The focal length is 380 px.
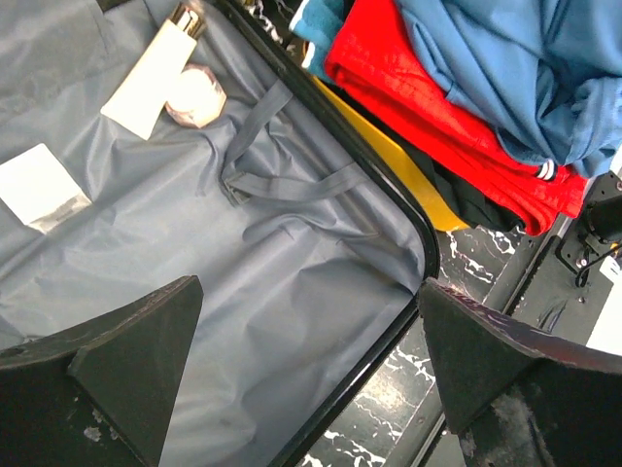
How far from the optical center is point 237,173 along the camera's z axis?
16.84 inches

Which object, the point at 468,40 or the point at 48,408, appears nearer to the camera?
the point at 48,408

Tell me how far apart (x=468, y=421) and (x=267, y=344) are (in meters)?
0.313

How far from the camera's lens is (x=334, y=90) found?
380 mm

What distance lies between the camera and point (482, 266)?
0.521 metres

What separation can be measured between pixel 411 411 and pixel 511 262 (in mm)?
256

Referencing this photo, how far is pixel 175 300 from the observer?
4.85 inches

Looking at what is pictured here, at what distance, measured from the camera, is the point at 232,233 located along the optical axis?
1.413 ft

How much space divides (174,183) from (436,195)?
28.2cm

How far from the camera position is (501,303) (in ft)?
1.707

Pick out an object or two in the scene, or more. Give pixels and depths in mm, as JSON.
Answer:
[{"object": "red garment", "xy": [428, 88], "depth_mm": 332}, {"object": "cream tube", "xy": [155, 78], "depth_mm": 398}]

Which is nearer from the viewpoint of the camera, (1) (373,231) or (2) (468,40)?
(2) (468,40)

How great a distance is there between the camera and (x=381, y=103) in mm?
360

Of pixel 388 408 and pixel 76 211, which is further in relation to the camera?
pixel 388 408

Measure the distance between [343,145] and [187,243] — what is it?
0.649ft

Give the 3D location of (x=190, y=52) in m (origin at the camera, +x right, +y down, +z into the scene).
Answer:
(-0.127, -0.194, 0.394)

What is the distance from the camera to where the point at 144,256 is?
395mm

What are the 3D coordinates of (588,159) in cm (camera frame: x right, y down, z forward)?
(26.1, -7.4, 35.4)
